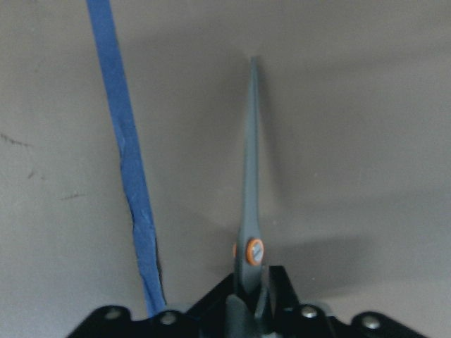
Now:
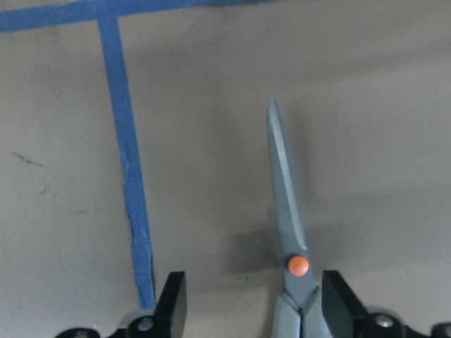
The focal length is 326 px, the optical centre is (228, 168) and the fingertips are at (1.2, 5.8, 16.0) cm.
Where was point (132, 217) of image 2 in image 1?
[131, 199]
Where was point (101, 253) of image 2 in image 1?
[99, 240]
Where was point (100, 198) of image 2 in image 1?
[95, 179]
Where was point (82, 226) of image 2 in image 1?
[76, 211]
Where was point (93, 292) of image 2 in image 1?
[93, 285]
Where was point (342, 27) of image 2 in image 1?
out of view
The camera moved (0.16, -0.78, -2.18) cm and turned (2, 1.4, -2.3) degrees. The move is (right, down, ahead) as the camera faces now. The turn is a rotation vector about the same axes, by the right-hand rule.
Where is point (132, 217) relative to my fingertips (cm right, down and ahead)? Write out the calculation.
In image 1: (131, 199)
Lens distortion: small, but the parallax is too slight for a reliable depth
Depth by eye ≈ 17.2 cm
Right of the camera = (x - centre x) × depth / focal length = (132 - 228) × 17.2 / 326 = -5.1 cm
Down from the camera = (y - centre y) × depth / focal length = (217 - 168) × 17.2 / 326 = 2.6 cm
From the fingertips = (right, down, depth) - fingertips = (-5.1, 2.6, 17.2) - (1.2, 5.8, 16.0) = (-6.3, -3.2, 1.2) cm
Would the fingertips close on that exact spot? no
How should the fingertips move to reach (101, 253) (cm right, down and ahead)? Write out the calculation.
In image 1: (99, 240)
Lens distortion: small
Corrected for the turn = (99, 240) rotated by (-2, -1.4, 2.3) degrees = (86, 247)
Disparity in x = 86 - 101 = -15 px
Pixels from centre = 86 - 228 = -142 px
Depth = (focal length × move right - pixels from centre × move ahead) / disparity = (326 × 0.16 - (-142) × (-2.18)) / (-15) = (52.16 - 309.56) / (-15) = -257.4 / (-15) = 17.2 cm
Right of the camera = (x - centre x) × depth / focal length = (101 - 228) × 17.2 / 326 = -6.7 cm
Down from the camera = (y - centre y) × depth / focal length = (253 - 168) × 17.2 / 326 = 4.5 cm
From the fingertips = (right, down, depth) - fingertips = (-6.7, 4.5, 17.2) - (1.2, 5.8, 16.0) = (-7.9, -1.3, 1.2) cm
Would the fingertips close on that exact spot? no
